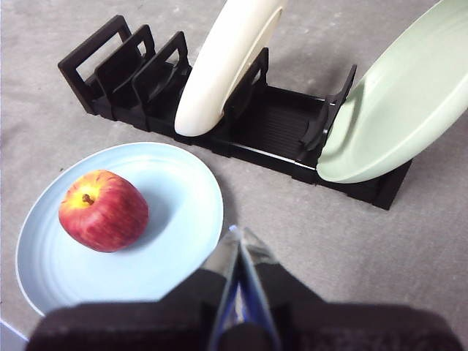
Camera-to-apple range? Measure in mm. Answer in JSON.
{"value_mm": 277}
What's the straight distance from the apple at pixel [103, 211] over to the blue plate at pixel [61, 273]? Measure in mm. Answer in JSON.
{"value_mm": 90}
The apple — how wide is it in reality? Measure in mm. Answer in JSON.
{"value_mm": 74}
